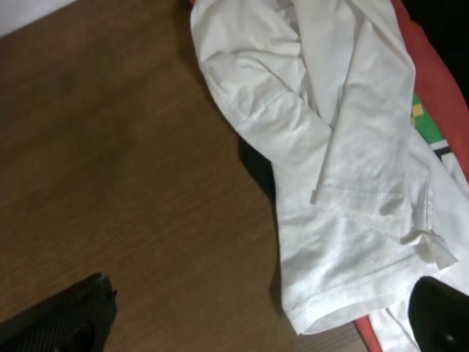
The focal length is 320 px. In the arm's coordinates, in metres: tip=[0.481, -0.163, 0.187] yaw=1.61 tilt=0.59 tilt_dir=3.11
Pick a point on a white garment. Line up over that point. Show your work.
White garment: pixel (307, 66)
Going straight down, the gripper lands at: (252, 247)
Error right in the image ~ 0.044 m
Error up in the image ~ 0.152 m
Image right, in the arm's axes = (cos(yaw), sin(yaw)) = (cos(1.61), sin(1.61)) = (-0.039, 0.999)
Image up, in the arm's axes = (-sin(yaw), cos(yaw)) = (-0.999, -0.039)
Move = error right * image right + error up * image up = 0.044 * (-0.039, 0.999) + 0.152 * (-0.999, -0.039) = (-0.154, 0.038) m
Target = tip + move = (0.481, -0.163) + (-0.154, 0.038) = (0.327, -0.125) m
Length of the move = sqrt((-0.154)**2 + 0.038**2) = 0.159 m
Lined up already (within 0.02 m)? 0.159 >= 0.02, so no
